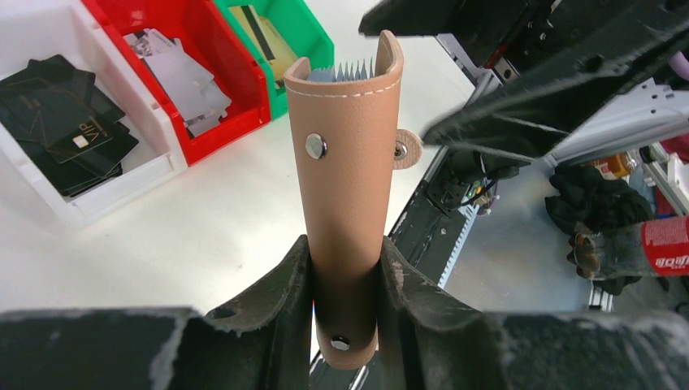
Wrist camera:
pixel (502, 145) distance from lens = 195 mm.
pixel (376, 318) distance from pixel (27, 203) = 375 mm.
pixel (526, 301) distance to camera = 671 mm.
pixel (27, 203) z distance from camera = 327 mm.
